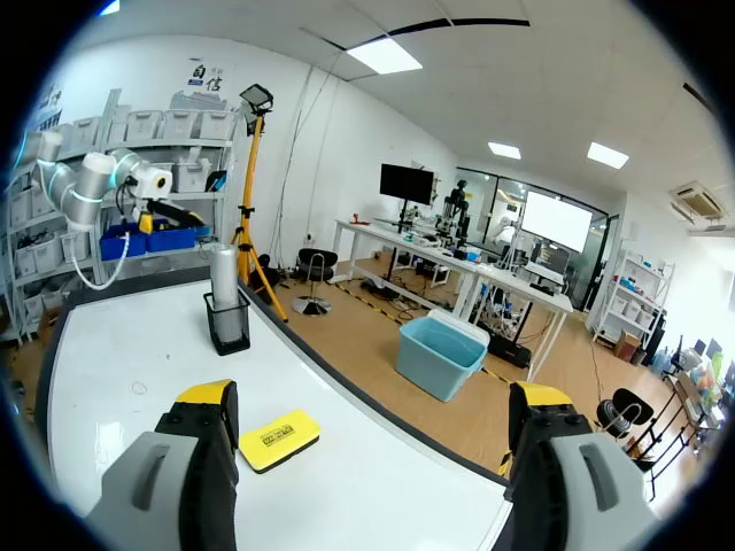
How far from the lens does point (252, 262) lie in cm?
200.8

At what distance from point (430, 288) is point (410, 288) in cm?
34.9

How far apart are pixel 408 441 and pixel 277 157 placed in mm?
2739

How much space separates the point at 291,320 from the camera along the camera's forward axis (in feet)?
6.305

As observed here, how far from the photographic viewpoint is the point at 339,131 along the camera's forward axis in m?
2.707

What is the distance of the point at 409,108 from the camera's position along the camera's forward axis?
3.145m

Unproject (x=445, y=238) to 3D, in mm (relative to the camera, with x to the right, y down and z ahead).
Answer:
(911, -547, 2968)

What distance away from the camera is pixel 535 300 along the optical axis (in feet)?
4.474

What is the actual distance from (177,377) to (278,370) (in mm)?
192

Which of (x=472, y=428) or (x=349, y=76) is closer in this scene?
(x=472, y=428)

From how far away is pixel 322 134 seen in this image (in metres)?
2.542

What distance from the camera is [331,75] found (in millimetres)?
2217

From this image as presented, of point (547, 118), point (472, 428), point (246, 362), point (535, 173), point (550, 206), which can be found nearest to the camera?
point (246, 362)

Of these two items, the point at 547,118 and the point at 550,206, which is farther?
the point at 547,118

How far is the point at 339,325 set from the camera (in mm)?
2016

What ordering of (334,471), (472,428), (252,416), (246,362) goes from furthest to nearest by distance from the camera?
(472,428), (246,362), (252,416), (334,471)

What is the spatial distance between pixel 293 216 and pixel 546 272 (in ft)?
8.802

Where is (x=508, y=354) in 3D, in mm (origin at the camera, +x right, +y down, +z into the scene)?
(1212, 659, 1871)

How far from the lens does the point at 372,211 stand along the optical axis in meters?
3.743

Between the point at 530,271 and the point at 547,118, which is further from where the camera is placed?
the point at 547,118

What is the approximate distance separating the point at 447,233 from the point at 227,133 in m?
2.726

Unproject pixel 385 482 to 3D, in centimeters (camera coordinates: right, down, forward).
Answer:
(1.5, 25.5, 22.7)

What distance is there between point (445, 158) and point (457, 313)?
4.431m
